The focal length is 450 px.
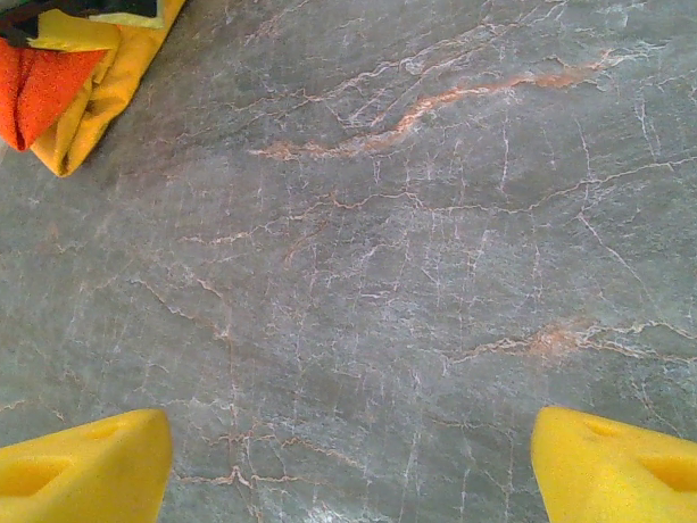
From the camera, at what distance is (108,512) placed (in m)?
0.072

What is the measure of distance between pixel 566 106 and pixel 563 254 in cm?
5.7

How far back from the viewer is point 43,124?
308 millimetres

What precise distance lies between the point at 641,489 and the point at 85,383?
310 millimetres

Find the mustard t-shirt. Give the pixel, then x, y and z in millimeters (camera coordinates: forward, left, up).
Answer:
[94, 96], at (339, 195, 127)

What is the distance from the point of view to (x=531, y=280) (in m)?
0.157

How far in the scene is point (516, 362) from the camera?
0.501 ft

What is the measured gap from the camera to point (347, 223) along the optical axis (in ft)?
0.672

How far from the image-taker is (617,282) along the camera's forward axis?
5.60 inches

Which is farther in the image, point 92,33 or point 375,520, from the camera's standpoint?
point 92,33

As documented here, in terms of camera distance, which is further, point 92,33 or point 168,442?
point 92,33

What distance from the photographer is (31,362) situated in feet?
1.073

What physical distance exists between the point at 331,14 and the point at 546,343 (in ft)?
0.673

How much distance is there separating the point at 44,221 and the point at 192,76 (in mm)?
188

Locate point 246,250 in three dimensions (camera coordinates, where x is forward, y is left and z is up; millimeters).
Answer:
(235, 54, 6)

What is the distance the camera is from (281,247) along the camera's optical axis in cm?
22.2

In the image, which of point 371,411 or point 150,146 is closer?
point 371,411

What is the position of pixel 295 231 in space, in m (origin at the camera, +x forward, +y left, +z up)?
(0.220, 0.026, 0.015)
